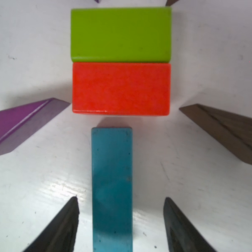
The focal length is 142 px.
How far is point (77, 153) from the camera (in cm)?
11.8
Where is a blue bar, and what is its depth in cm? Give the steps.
Location: (112, 175)
Edge pixels: (92, 189), (132, 189)
Size in the image = 132 - 92 = 40 px
Physical size ≈ 2.9 cm
Distance from the camera = focal length · physical size / size in the image = 142 · 2.9 / 40 = 10.3 cm
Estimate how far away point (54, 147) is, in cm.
11.8
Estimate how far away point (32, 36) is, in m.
0.115
